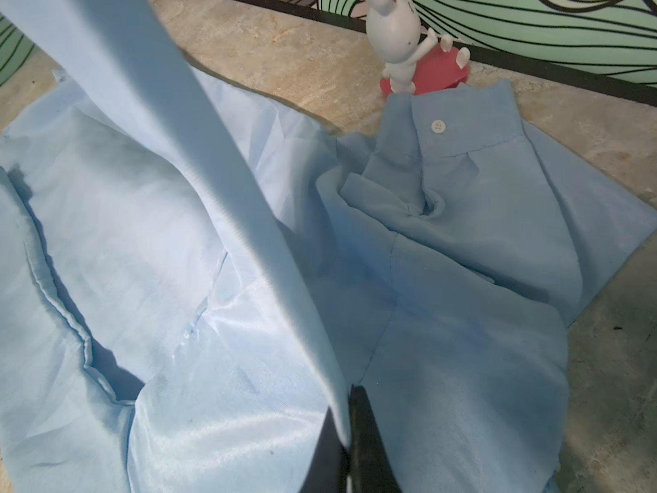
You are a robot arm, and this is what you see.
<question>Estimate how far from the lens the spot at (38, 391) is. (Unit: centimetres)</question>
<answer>24.1</answer>
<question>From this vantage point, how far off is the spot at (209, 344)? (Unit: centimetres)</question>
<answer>20.4</answer>
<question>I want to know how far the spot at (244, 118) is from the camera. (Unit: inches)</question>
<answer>11.1</answer>
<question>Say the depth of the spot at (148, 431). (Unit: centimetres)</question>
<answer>19.2</answer>
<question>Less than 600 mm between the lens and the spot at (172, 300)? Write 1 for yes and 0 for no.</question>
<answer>1</answer>
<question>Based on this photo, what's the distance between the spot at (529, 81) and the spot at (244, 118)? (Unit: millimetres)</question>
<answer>266</answer>
